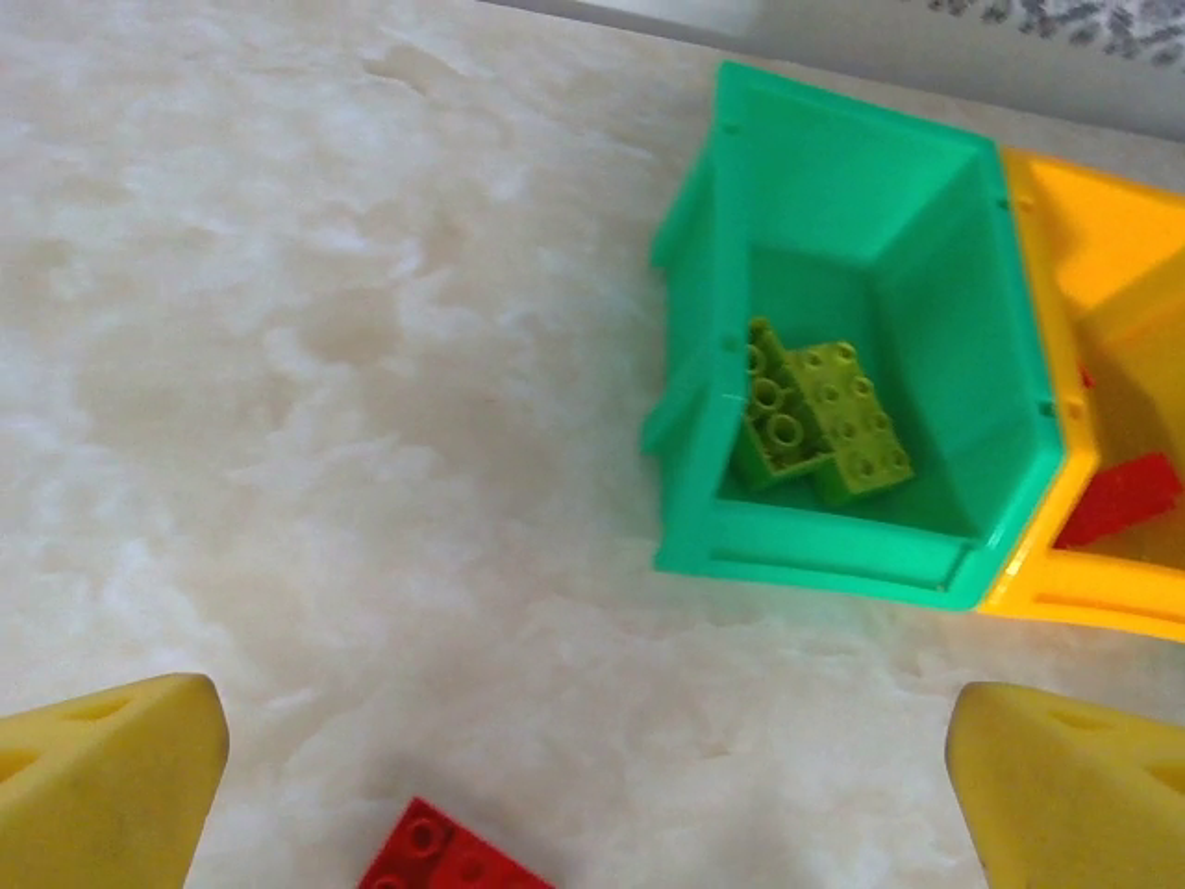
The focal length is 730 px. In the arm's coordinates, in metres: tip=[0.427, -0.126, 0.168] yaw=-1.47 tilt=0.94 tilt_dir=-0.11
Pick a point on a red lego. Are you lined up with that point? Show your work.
Red lego: at (430, 852)
Spot straight below the gripper: (449, 768)
Offset right in the picture ≈ -0.006 m
Offset up in the picture ≈ -0.022 m
Picture right, in the arm's axes = (cos(yaw), sin(yaw)) = (cos(-1.47), sin(-1.47)) = (0.101, -0.995)
Picture up, in the arm's axes = (-sin(yaw), cos(yaw)) = (0.995, 0.101)
Move = offset right × picture right + offset up × picture up = -0.006 × (0.101, -0.995) + (-0.022) × (0.995, 0.101) = (-0.022, 0.004) m
New position = tip + move = (0.427, -0.126) + (-0.022, 0.004) = (0.405, -0.122) m
Length of the move = √((-0.022)² + 0.004²) = 0.022 m
Lined up (within 0.02 m)? 0.022 ≥ 0.02, so no
